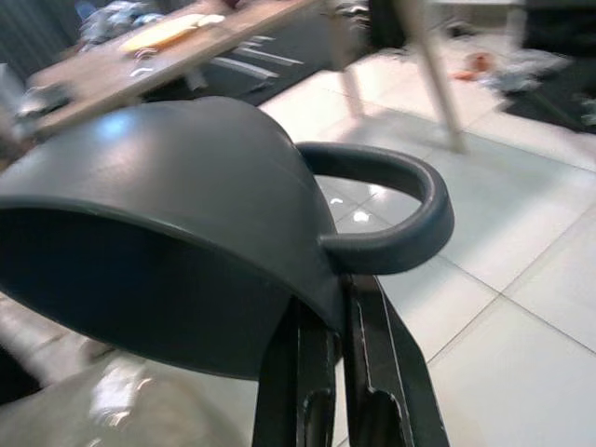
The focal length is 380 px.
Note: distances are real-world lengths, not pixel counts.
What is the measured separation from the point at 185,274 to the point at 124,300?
0.070 feet

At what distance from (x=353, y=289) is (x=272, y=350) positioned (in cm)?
2.2

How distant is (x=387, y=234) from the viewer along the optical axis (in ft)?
0.233

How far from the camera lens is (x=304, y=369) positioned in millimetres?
68

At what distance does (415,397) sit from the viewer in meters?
0.064

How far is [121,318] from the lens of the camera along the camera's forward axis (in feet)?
0.399

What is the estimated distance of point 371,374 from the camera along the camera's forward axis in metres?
0.065

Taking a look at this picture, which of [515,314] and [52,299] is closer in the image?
[52,299]

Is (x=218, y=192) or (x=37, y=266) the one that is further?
(x=37, y=266)

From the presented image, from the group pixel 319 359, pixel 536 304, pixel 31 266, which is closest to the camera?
pixel 319 359

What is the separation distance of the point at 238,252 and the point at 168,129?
3.7 cm

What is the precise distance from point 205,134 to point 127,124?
1.8 cm

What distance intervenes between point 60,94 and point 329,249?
3.220ft

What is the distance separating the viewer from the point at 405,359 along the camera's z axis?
0.069 m

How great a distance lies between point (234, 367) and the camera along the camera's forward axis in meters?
0.127

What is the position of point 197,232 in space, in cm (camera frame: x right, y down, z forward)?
(-1.7, 0.2, 6.3)

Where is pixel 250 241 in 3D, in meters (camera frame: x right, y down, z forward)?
(-0.009, 0.004, 0.066)

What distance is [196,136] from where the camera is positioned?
0.270 ft

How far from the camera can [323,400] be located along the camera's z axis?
0.066 metres

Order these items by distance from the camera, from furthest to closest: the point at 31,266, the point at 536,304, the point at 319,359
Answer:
the point at 536,304
the point at 31,266
the point at 319,359

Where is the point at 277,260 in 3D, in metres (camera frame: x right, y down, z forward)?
(-0.004, 0.007, 0.067)

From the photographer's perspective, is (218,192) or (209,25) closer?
(218,192)

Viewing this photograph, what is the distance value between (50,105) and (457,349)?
3.421ft
